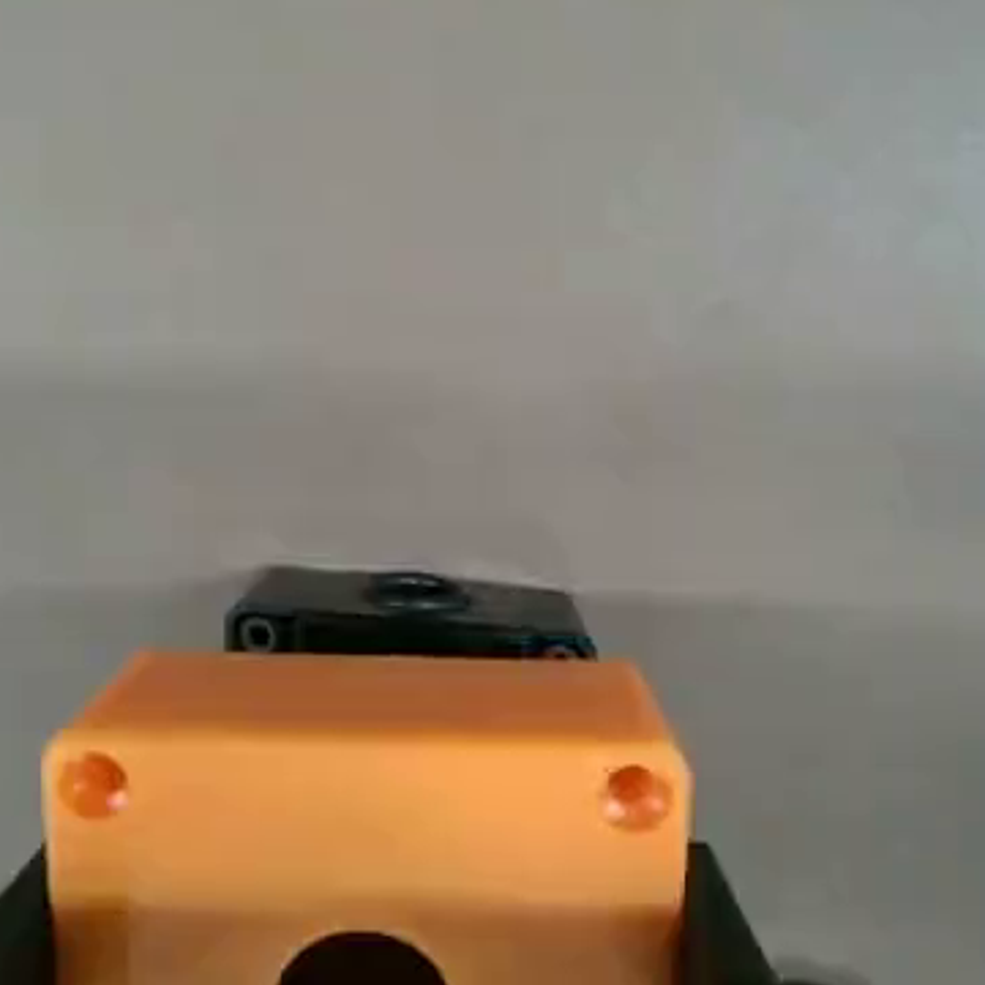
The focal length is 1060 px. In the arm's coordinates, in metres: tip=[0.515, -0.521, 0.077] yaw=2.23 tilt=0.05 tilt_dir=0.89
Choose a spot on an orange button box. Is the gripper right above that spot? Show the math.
Orange button box: at (366, 909)
Spot straight below the gripper: (382, 868)
Gap right in the picture ~ 0.000 m
Gap up in the picture ~ 0.010 m, ignoring height (the point only appears below the landing spot because of the viewpoint)
Picture right, in the arm's axes = (cos(yaw), sin(yaw)) = (cos(2.23), sin(2.23)) = (-0.612, 0.790)
Picture up, in the arm's axes = (-sin(yaw), cos(yaw)) = (-0.790, -0.612)
Move = gap right * picture right + gap up * picture up = 0.000 * (-0.612, 0.790) + 0.010 * (-0.790, -0.612) = (-0.008, -0.006) m
New position = tip + move = (0.515, -0.521) + (-0.008, -0.006) = (0.507, -0.527) m
Length of the move = sqrt((-0.008)**2 + (-0.006)**2) = 0.010 m
Lined up (within 0.02 m)? 0.010 < 0.02, so yes
